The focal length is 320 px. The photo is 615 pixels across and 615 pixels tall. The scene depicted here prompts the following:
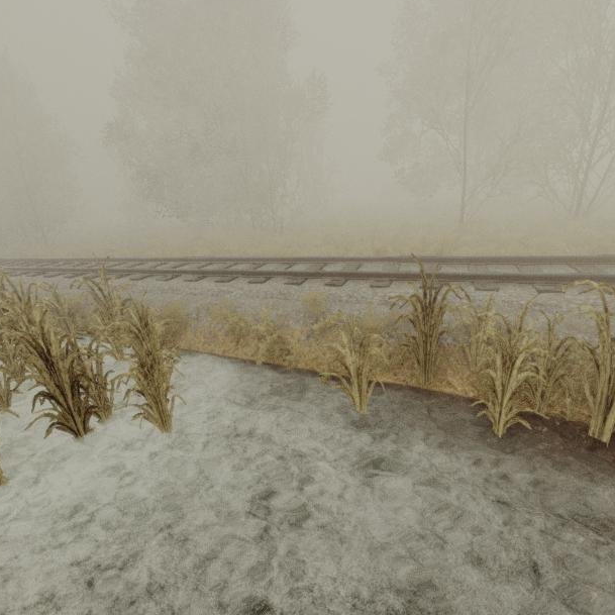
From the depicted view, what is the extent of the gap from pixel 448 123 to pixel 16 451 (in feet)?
56.1

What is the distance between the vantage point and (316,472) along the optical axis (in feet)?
11.6

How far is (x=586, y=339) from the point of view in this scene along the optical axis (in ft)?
14.5

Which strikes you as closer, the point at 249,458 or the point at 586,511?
the point at 586,511

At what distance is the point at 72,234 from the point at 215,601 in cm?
3434

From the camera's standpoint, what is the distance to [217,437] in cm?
417

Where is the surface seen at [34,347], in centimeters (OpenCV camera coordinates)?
(-320, 48, 380)

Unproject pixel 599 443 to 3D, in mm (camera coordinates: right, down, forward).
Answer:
(3086, 1444, 3397)

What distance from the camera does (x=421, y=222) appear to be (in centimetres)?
1879

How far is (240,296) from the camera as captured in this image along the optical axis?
744 centimetres

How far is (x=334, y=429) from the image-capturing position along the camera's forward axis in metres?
4.06

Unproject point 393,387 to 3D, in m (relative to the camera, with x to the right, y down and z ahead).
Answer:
(1.24, 1.16, 4.66)

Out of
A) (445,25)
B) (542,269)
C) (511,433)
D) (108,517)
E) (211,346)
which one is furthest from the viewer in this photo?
(445,25)

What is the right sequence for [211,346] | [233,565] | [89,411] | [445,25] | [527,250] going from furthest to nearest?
[445,25] > [527,250] > [211,346] > [89,411] > [233,565]

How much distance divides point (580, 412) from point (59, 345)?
6021 millimetres

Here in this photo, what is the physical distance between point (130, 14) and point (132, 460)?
1159 inches

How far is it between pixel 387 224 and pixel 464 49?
11.4m

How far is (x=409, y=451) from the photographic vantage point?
3633 millimetres

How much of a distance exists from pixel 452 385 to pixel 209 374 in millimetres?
3886

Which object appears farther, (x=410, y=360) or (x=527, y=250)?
(x=527, y=250)

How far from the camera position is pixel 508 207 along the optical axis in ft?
70.1

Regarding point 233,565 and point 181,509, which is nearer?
point 233,565

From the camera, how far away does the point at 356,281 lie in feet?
24.0
